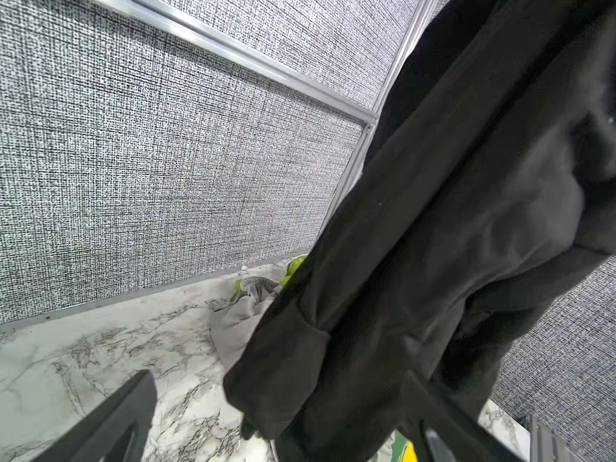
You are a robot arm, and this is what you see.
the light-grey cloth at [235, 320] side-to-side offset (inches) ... 2.9 left
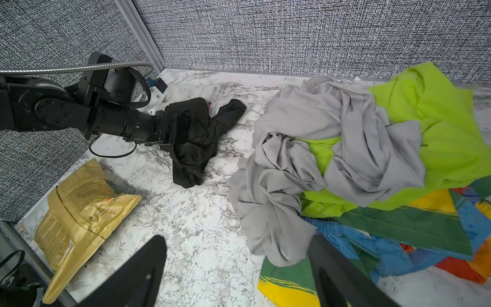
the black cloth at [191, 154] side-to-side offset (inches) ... 4.2 left
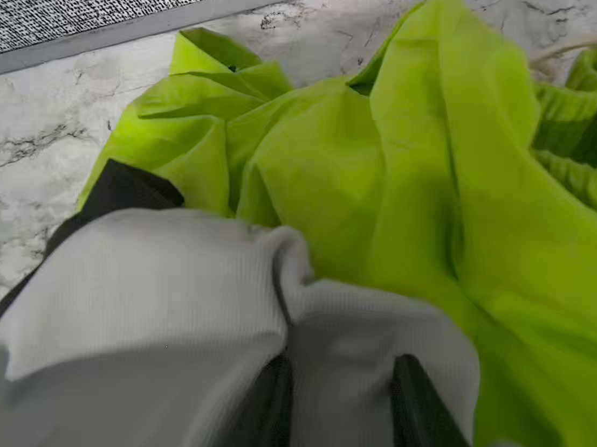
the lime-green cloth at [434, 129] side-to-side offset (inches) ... 1.1 right
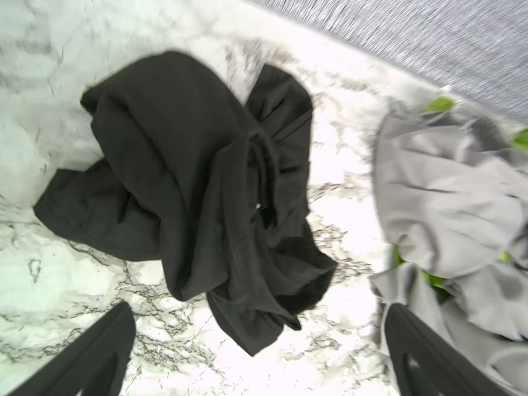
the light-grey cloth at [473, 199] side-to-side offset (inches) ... 10.1 right
